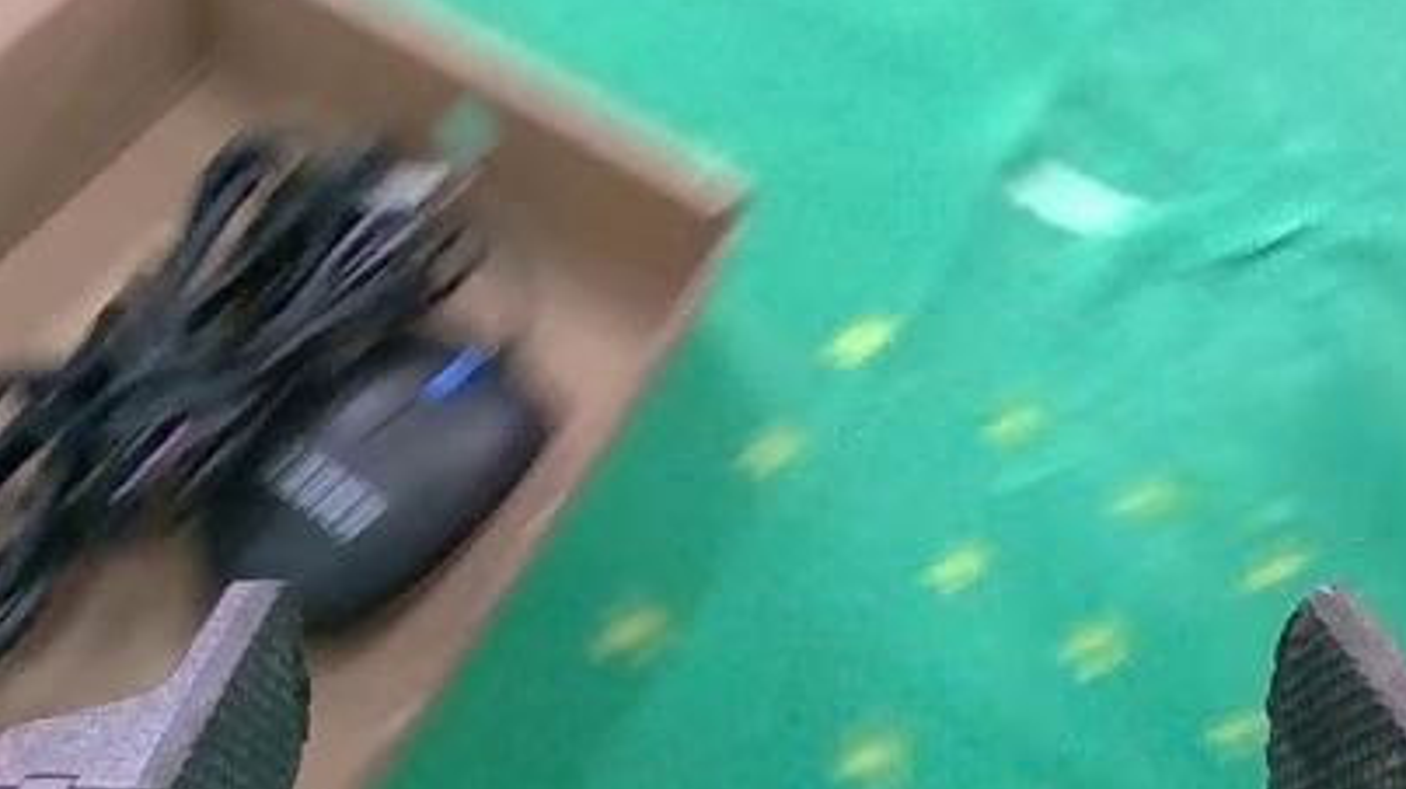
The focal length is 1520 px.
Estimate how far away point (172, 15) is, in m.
0.438
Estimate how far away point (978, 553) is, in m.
0.441
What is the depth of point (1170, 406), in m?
0.489
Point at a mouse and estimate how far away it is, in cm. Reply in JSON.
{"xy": [413, 448], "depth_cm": 36.4}
